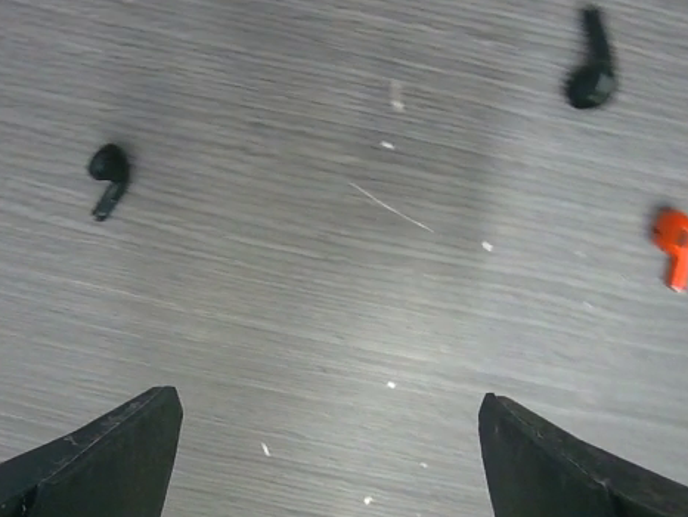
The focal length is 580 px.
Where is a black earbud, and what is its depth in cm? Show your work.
Position in the image: (109, 163)
Opposite edges: (106, 145), (113, 208)
Apparent size = √((113 - 106)² + (208 - 145)²) = 63 px
Real size ≈ 2.5 cm
Distance = focal length · real size / apparent size = 580 · 2.5 / 63 = 23.0 cm
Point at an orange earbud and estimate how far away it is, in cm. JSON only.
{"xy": [675, 229], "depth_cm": 21.1}
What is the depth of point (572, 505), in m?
0.09
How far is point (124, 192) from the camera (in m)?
0.23
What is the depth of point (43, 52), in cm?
21.4
